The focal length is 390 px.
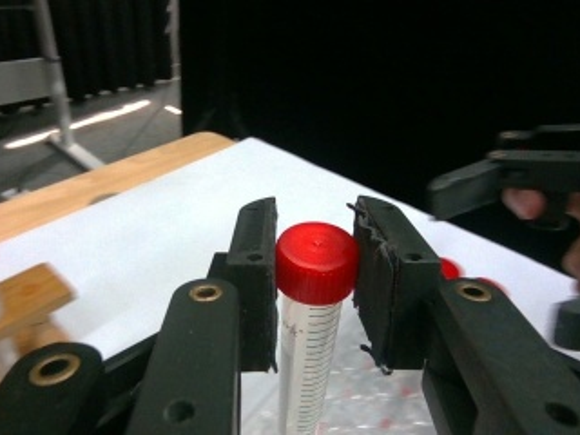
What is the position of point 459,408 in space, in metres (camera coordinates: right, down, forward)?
(0.027, 0.031, 0.064)

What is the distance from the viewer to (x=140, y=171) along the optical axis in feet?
1.776

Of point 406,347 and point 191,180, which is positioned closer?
point 406,347

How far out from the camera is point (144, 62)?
2.338 meters

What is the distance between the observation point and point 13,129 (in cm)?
179.6

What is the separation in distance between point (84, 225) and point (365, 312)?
0.393 meters

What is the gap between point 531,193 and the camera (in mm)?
216

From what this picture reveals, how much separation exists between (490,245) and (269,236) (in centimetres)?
45.6

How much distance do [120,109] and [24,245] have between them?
198.8 cm

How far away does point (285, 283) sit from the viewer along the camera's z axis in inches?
3.56

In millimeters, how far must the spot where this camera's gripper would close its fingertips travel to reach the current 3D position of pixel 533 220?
169

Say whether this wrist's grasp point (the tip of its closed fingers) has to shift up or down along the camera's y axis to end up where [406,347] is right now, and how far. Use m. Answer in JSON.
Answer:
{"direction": "down", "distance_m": 0.018}

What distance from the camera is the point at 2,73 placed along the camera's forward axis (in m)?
1.405

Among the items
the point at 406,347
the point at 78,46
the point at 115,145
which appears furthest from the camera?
the point at 78,46

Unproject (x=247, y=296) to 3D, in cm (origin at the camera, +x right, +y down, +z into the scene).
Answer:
(-0.8, 1.5, 7.5)

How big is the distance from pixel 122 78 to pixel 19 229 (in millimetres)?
2153

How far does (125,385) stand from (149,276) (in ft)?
1.040

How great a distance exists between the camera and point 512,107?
84.0 centimetres

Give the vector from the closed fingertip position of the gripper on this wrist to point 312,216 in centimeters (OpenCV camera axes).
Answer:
(2.1, -0.9, 36.4)

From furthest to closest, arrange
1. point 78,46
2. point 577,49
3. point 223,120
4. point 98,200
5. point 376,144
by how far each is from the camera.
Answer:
point 78,46, point 223,120, point 376,144, point 577,49, point 98,200

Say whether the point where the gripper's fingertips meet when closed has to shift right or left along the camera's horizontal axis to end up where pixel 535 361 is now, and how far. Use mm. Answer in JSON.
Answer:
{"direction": "right", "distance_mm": 27}

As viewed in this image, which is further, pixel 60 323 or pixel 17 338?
pixel 60 323

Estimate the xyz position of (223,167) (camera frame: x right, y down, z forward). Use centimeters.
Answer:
(-9.2, -6.9, 54.4)

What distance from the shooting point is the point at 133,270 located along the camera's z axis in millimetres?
364

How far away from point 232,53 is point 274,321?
1514 mm

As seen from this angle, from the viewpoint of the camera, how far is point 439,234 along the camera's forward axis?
474 millimetres

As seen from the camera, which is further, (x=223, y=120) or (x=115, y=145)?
(x=115, y=145)
